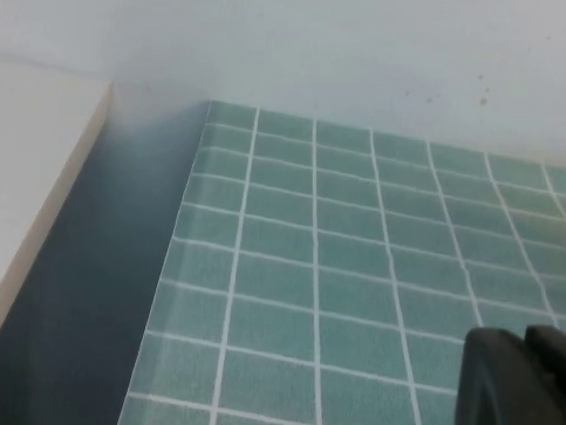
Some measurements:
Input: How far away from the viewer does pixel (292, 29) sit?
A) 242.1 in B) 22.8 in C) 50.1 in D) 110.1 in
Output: B) 22.8 in
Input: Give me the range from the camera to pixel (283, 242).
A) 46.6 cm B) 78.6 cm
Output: A) 46.6 cm
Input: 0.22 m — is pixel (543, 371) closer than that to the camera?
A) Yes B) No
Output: A) Yes
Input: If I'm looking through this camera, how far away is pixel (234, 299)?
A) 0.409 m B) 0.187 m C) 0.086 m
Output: A) 0.409 m
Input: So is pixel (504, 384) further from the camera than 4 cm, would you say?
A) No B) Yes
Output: B) Yes
